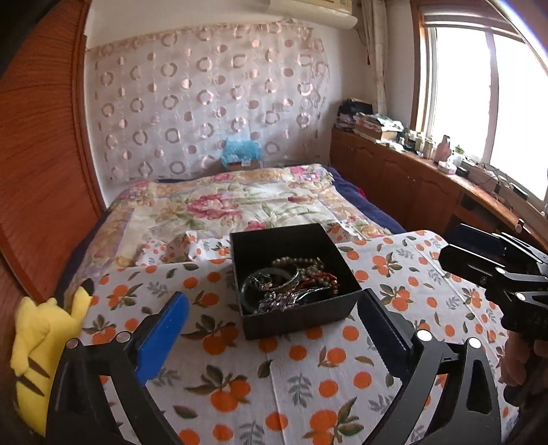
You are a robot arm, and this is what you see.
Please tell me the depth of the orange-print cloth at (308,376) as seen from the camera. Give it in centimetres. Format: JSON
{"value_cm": 17.8}
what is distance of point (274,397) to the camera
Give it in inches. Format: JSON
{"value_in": 6.3}
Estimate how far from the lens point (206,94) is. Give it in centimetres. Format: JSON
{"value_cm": 149.8}
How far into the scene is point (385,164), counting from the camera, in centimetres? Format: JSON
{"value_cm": 144.8}
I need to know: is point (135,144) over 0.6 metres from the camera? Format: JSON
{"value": true}
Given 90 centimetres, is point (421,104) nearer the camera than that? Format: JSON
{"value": false}
